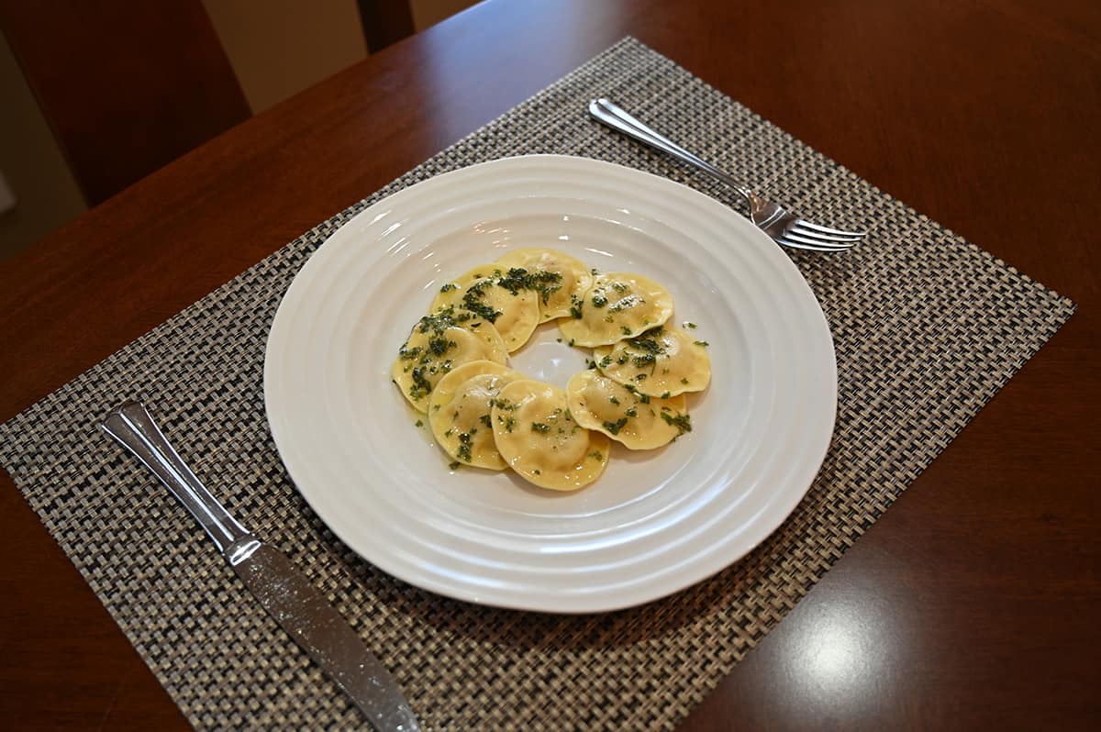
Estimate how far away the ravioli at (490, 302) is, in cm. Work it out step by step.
Edges: (443, 286), (534, 332)
Physical size: about 5.4 cm
Size in the image = sqrt((534 - 443)^2 + (332 - 286)^2) = 102 px
Focal length: about 970 px
Depth = focal length * physical size / size in the image = 970 * 5.4 / 102 = 51.4 cm
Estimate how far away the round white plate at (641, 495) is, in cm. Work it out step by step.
Edges: (263, 381), (836, 381)
Physical size: about 28.4 cm
Size in the image = 836 - 263 = 573 px
Depth = focal length * physical size / size in the image = 970 * 28.4 / 573 = 48.1 cm
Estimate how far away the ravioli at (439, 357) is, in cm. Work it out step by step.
Edges: (394, 382), (492, 324)
Physical size: about 5.9 cm
Size in the image = sqrt((492 - 394)^2 + (382 - 324)^2) = 114 px
Depth = focal length * physical size / size in the image = 970 * 5.9 / 114 = 50.2 cm
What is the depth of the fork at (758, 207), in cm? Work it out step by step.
Edges: (587, 108), (854, 247)
Physical size: about 17.9 cm
Size in the image = sqrt((854 - 587)^2 + (247 - 108)^2) = 301 px
Depth = focal length * physical size / size in the image = 970 * 17.9 / 301 = 57.7 cm
